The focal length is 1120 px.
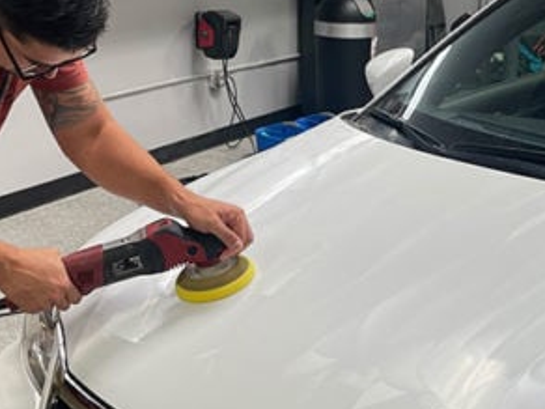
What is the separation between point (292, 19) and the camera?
7.25 meters

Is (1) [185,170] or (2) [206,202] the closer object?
(2) [206,202]

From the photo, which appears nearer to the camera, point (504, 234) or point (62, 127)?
point (504, 234)

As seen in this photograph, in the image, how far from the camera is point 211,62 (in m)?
6.54

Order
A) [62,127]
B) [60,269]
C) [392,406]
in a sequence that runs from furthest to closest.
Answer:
1. [62,127]
2. [60,269]
3. [392,406]

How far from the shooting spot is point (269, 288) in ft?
6.36

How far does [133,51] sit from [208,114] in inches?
30.6

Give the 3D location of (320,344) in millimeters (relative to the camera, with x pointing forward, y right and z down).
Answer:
(1752, 75, 217)

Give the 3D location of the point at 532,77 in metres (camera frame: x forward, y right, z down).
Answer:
(2.67, 0.63, -0.31)

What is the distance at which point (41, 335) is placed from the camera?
2119mm

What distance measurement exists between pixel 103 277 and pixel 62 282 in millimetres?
76

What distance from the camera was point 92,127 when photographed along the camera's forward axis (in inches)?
92.7

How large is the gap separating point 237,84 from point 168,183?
4.62 metres

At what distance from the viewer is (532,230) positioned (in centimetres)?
199

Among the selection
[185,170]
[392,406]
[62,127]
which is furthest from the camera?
[185,170]

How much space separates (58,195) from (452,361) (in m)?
4.22

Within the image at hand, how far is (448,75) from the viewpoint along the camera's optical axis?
8.85 feet

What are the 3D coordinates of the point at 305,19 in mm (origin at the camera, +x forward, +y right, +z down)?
(7265, 211, -1197)

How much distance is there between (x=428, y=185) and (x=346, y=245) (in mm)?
276

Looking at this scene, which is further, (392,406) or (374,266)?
(374,266)

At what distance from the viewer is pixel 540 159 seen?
2263mm

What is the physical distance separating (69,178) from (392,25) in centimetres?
260

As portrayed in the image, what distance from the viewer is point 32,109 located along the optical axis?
547 centimetres
